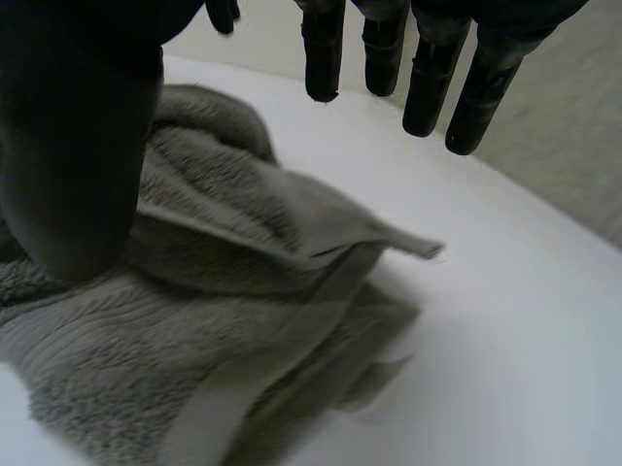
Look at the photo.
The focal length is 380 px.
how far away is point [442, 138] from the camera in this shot 71.1cm
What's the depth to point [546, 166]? 58.9cm
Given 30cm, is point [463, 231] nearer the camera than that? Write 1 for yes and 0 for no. 0
